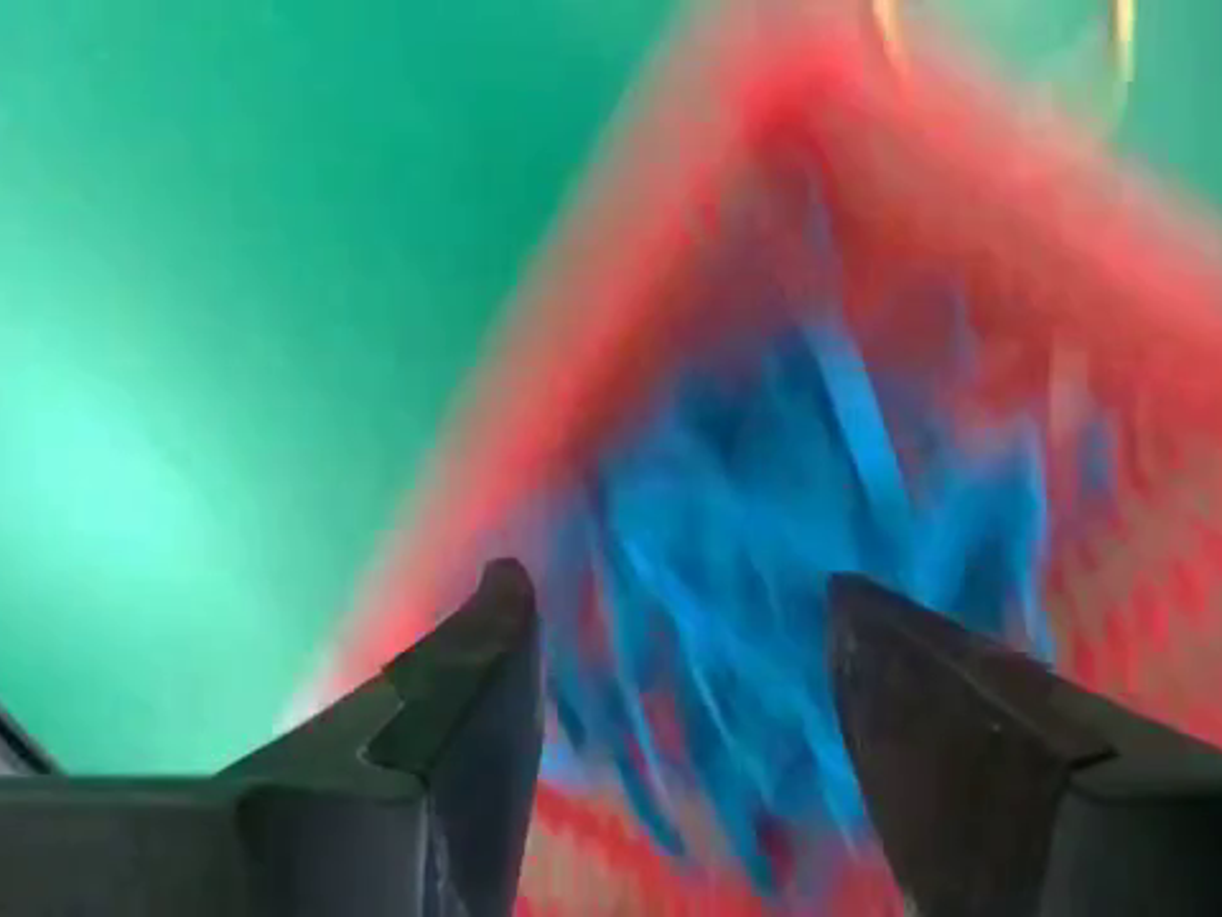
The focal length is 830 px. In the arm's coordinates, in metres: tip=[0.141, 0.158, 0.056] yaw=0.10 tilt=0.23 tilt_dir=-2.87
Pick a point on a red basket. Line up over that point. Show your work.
Red basket: pixel (1210, 551)
Where the gripper would land: (729, 450)
Offset right in the image ≈ 0.088 m
Offset up in the image ≈ -0.013 m
Image right, in the arm's axes = (cos(yaw), sin(yaw)) = (cos(0.10), sin(0.10)) = (0.995, 0.100)
Image up, in the arm's axes = (-sin(yaw), cos(yaw)) = (-0.100, 0.995)
Move = offset right × image right + offset up × image up = 0.088 × (0.995, 0.100) + (-0.013) × (-0.100, 0.995) = (0.089, -0.004) m
Goal = tip + move = (0.141, 0.158) + (0.089, -0.004) = (0.230, 0.154) m
Length of the move = √(0.089² + (-0.004)²) = 0.089 m
Lined up already (within 0.02 m)? 0.089 ≥ 0.02, so no
